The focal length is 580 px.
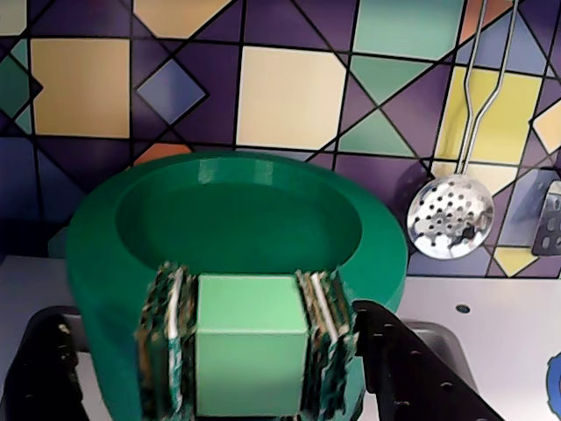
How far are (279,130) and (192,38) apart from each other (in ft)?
0.211

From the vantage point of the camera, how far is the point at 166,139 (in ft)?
0.981

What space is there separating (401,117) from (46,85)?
18.4 cm

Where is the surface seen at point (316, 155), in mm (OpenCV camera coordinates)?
(8, -28, 309)

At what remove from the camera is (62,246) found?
1.083 feet

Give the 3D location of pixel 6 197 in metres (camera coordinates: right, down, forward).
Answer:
(-0.165, -0.006, 0.311)

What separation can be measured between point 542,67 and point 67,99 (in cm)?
24.9

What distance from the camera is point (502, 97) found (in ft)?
0.998

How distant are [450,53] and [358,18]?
0.051 meters

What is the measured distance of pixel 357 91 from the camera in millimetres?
293

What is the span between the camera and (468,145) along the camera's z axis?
31.2 cm

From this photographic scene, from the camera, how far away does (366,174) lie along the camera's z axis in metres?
0.318

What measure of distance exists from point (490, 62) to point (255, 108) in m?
0.124

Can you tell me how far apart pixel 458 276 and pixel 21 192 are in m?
0.271

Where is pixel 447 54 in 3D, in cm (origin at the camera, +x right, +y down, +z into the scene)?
(7.4, -7.8, 28.7)

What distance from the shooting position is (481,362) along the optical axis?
0.299 metres

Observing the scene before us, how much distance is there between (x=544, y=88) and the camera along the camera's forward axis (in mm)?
305

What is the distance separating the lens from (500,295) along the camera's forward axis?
0.357 meters
